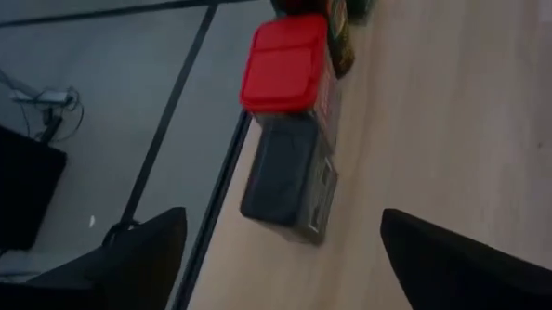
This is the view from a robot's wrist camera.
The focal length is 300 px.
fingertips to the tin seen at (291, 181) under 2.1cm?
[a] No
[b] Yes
a
